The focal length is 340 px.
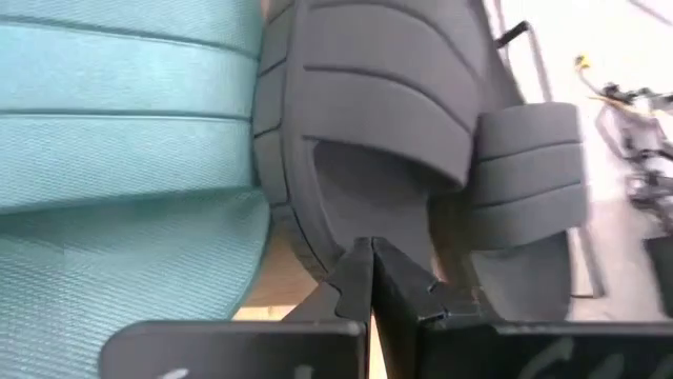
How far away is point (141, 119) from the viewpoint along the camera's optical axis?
95mm

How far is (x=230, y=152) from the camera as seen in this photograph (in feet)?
0.373

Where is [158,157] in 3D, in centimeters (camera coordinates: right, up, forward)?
(-5.1, 1.0, 9.7)

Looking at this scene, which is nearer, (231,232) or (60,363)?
(60,363)

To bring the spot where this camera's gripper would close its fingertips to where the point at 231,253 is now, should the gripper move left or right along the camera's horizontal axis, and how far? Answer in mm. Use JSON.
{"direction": "left", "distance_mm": 50}

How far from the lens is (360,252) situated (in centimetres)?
9.2

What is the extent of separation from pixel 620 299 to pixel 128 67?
2.487 metres

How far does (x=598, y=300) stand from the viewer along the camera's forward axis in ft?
5.881

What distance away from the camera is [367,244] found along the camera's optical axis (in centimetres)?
9.8

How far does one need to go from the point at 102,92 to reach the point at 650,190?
3.066 meters

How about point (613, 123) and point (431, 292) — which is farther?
point (613, 123)

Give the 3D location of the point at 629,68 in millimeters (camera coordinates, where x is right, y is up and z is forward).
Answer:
(2376, 993, 2743)

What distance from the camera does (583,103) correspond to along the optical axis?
7.600ft

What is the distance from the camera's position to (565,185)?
0.172 metres

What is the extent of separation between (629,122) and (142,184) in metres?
3.302

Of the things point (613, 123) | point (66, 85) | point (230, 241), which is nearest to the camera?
point (66, 85)

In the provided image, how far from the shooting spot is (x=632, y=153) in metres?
2.385

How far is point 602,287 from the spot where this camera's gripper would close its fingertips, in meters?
2.292

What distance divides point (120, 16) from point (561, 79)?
280.2cm

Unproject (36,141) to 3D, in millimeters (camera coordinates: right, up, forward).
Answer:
(-73, 12, 82)

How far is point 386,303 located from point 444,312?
0.078ft

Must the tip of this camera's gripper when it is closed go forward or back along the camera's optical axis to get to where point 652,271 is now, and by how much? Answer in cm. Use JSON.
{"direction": "forward", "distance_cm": 194.9}

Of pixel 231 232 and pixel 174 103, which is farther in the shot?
pixel 231 232

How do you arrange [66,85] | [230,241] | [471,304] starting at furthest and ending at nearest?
1. [230,241]
2. [66,85]
3. [471,304]

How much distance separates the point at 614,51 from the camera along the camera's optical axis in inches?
107.69

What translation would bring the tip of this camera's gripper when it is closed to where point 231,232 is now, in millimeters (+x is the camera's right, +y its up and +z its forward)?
(-50, 3, 20)

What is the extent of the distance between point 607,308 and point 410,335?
2324 mm
